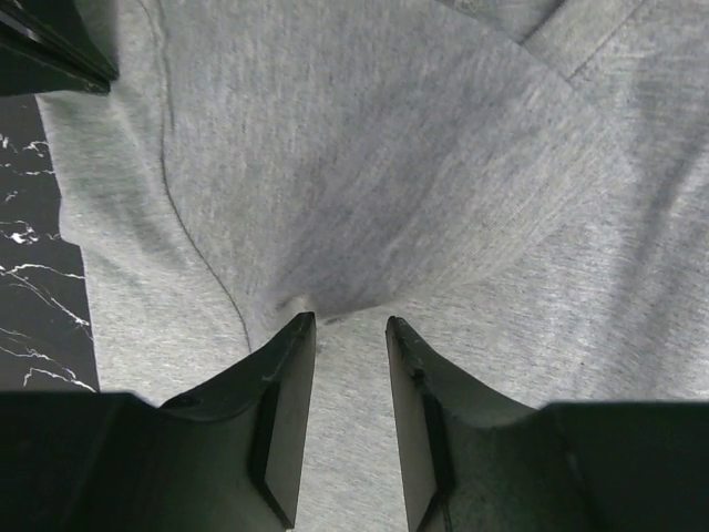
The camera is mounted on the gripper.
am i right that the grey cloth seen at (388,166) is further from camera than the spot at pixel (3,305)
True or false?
False.
